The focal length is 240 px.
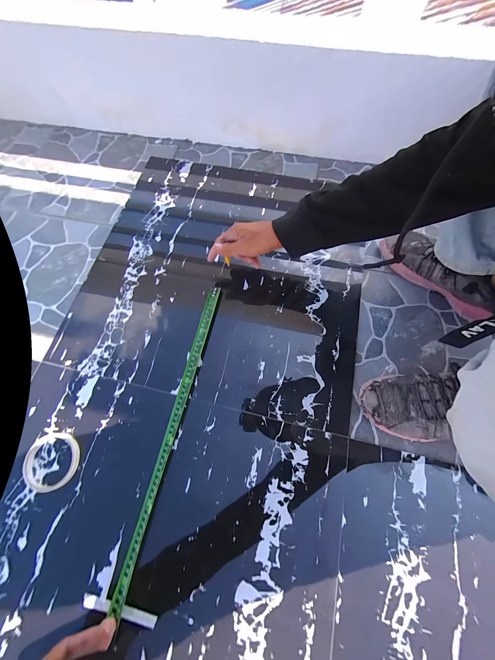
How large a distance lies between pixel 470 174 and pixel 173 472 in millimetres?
575

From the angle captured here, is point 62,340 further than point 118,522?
Yes

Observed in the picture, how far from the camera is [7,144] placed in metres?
0.724

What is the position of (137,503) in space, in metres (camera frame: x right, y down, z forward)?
(-0.177, 0.278, 0.392)

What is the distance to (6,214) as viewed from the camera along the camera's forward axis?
0.631 m

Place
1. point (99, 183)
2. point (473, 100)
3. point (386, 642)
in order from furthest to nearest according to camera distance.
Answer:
point (99, 183), point (473, 100), point (386, 642)

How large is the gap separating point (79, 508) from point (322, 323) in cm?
52.8

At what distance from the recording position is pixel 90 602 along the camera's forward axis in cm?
34.8

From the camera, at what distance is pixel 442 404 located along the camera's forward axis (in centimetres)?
38.5

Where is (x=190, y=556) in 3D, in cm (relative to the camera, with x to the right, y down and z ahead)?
(-8.5, 33.9, 36.6)

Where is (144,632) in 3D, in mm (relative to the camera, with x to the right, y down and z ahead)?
(-139, 411, 332)

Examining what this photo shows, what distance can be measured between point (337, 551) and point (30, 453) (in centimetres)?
52.5

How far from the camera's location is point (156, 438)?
1.400ft

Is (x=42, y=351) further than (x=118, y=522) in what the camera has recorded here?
Yes

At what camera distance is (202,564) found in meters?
0.364

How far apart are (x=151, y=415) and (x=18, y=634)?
0.319 meters

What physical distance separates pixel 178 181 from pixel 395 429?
0.744 m

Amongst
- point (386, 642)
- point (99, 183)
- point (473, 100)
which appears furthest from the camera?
point (99, 183)

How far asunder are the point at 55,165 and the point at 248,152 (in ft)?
1.782

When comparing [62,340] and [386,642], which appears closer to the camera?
[386,642]

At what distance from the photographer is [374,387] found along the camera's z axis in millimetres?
425

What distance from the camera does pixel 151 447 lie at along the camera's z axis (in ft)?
1.385

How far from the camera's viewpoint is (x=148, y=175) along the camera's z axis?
651 mm
